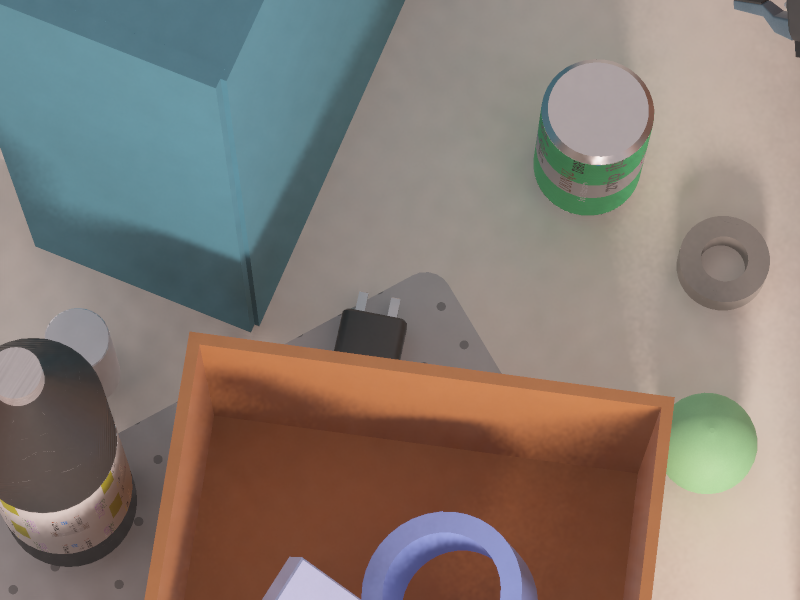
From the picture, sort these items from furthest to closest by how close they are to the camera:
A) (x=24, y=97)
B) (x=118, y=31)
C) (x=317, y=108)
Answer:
1. (x=317, y=108)
2. (x=24, y=97)
3. (x=118, y=31)

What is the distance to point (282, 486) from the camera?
6.305 feet

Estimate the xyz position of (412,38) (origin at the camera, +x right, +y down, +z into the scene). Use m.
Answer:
(0.009, -0.183, 2.024)

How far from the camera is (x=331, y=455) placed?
75.92 inches

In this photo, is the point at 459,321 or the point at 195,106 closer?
the point at 195,106

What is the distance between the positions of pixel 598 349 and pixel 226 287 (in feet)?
0.859

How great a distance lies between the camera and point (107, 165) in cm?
173.7

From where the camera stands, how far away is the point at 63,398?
65.40 inches

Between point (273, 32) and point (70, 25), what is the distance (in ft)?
0.408

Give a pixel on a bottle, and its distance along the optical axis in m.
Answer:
[60, 456], 1.677 m

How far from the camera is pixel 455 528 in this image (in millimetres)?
1813

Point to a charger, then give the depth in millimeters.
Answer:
(371, 331), 1934 millimeters

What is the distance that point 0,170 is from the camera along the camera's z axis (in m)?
1.992

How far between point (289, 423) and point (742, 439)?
300 mm

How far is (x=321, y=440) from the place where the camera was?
1931mm

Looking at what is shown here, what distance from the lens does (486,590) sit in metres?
1.902

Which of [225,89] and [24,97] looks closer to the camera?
[225,89]

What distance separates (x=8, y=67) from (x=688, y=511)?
0.571 meters

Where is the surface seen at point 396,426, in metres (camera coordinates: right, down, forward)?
(-0.002, 0.083, 1.897)
